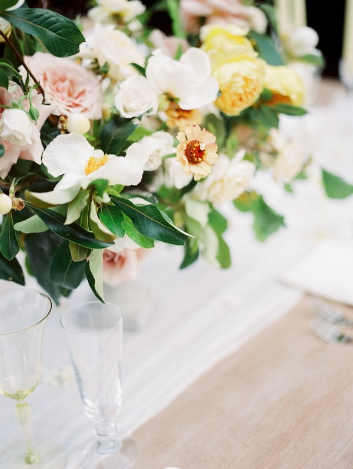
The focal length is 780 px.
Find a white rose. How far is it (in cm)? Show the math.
Pixel: (183, 77)
Opposite edges: (148, 62), (217, 92)
Size in pixels = sqrt((217 - 148)^2 + (92 - 62)^2) = 75 px
Actual size ≈ 7.7 cm
Depth = focal length * actual size / size in pixels = 780 * 7.7 / 75 = 80.1 cm
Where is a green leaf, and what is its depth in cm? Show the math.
Pixel: (68, 229)
Opposite edges: (26, 204), (106, 247)
Size in pixels = sqrt((106 - 26)^2 + (247 - 204)^2) = 91 px
Actual size ≈ 8.2 cm
Depth = focal length * actual size / size in pixels = 780 * 8.2 / 91 = 70.3 cm
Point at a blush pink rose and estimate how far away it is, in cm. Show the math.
Pixel: (66, 85)
Opposite edges: (27, 56), (101, 112)
Size in pixels = sqrt((101 - 27)^2 + (112 - 56)^2) = 93 px
Actual size ≈ 9.4 cm
Depth = focal length * actual size / size in pixels = 780 * 9.4 / 93 = 78.8 cm
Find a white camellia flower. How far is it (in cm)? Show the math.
Pixel: (87, 166)
Opposite edges: (47, 170), (145, 162)
Size in pixels = sqrt((145 - 47)^2 + (170 - 162)^2) = 98 px
Actual size ≈ 8.9 cm
Depth = focal length * actual size / size in pixels = 780 * 8.9 / 98 = 70.8 cm
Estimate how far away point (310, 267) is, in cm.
112.6
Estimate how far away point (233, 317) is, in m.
1.020
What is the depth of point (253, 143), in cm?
98.1
